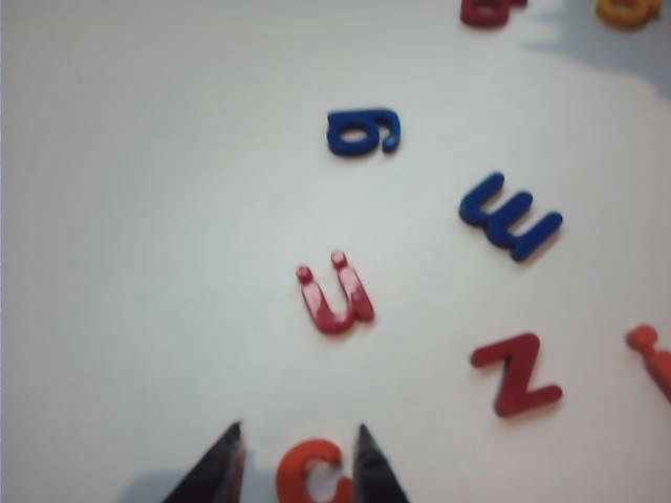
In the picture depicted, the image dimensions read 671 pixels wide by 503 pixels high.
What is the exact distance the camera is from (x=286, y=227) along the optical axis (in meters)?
0.191

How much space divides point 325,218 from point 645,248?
0.117 metres

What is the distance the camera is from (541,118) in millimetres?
202

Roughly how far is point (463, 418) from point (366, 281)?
0.187ft

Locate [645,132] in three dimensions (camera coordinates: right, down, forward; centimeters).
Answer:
(12.1, -4.9, 19.3)

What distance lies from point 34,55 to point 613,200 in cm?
30.1

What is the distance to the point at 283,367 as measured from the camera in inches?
6.44

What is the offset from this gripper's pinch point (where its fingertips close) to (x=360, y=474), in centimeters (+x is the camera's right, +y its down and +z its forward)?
(1.2, 0.1, -1.1)

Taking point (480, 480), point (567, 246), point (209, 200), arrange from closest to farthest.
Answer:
point (480, 480)
point (567, 246)
point (209, 200)

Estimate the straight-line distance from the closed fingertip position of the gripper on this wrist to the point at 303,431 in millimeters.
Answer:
61

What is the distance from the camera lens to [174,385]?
165 mm

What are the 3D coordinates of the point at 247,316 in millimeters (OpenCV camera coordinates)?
(-35, 24, 174)

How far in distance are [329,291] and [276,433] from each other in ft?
0.169

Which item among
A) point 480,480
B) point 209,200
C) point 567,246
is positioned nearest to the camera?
point 480,480

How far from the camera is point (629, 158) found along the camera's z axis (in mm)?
188

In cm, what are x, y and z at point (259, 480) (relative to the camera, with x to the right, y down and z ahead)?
(-2.6, 7.0, 14.7)

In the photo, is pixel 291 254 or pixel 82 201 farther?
pixel 82 201

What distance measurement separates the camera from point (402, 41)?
236mm

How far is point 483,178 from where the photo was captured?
0.191 meters

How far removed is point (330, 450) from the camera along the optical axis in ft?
0.482

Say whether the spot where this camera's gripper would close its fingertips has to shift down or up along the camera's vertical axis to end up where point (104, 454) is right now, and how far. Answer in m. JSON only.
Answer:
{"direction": "down", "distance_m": 0.028}

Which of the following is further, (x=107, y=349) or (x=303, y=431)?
(x=107, y=349)

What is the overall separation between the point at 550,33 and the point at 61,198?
0.237m

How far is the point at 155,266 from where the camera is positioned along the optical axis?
18.9cm

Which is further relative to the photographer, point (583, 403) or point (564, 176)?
point (564, 176)

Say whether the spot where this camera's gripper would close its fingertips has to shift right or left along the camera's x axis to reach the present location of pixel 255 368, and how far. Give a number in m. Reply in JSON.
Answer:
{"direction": "left", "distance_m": 0.022}

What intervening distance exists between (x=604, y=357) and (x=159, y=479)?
146 millimetres
